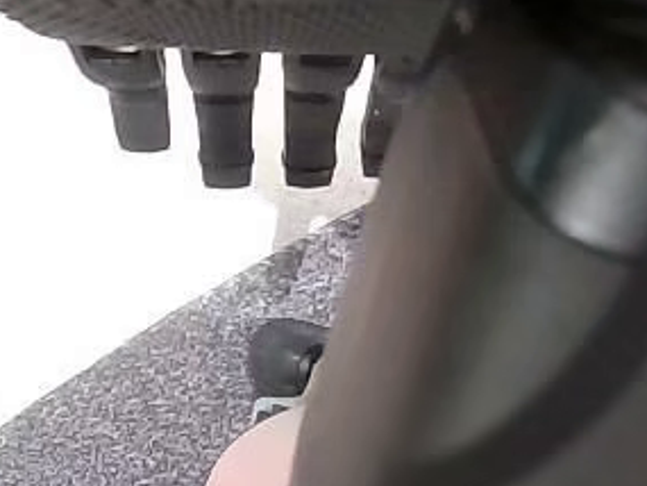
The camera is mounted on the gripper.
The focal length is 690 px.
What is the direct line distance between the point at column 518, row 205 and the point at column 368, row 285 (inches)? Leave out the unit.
0.9
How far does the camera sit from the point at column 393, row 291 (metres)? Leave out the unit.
0.078
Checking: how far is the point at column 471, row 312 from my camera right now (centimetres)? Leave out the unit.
7.1
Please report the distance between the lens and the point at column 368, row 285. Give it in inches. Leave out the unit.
3.3
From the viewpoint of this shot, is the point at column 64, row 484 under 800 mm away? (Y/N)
Y
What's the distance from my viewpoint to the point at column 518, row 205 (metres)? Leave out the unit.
0.066
